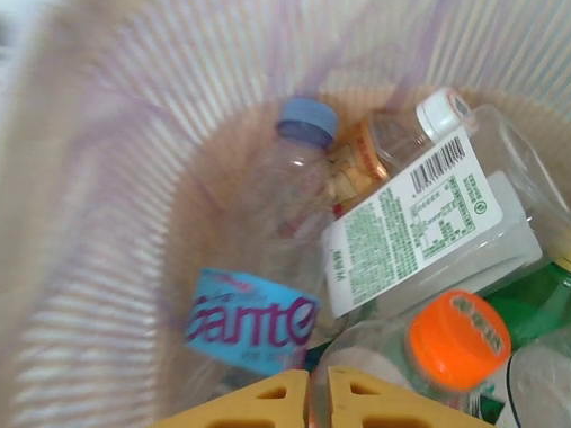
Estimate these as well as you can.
- sensor-to-point (x=554, y=411) distance (inches): 6.1
- point (x=125, y=52) / point (x=554, y=411) distance (inches): 7.9
- point (x=460, y=159) vs point (x=56, y=399) nearer: point (x=56, y=399)
- point (x=531, y=28) distance from point (x=228, y=68) (inches): 5.2
- estimated depth of point (x=228, y=68) (inches): 7.9
- depth to point (x=332, y=130) (inches): 9.3
